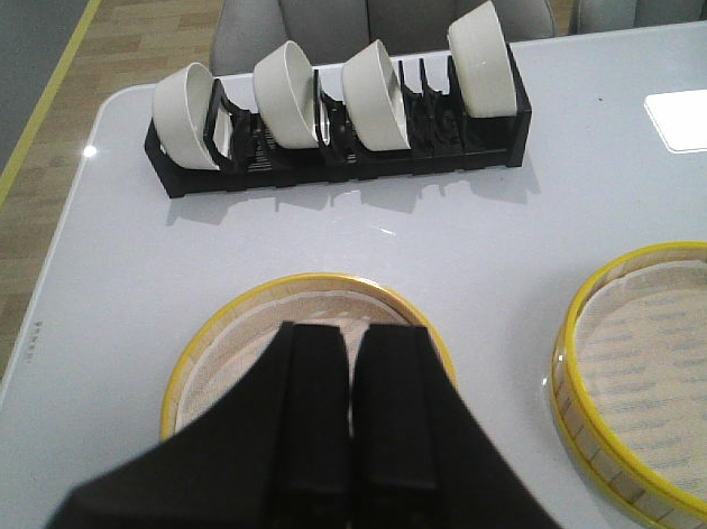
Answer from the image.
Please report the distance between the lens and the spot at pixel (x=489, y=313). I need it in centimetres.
51.0 centimetres.
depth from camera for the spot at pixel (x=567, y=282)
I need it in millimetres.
519 millimetres.
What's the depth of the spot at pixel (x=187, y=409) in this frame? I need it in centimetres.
44.8 centimetres.
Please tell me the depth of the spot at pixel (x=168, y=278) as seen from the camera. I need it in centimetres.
57.1 centimetres.
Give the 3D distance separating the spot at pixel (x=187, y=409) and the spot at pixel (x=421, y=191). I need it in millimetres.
326 millimetres.
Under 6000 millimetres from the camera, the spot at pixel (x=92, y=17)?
Yes.
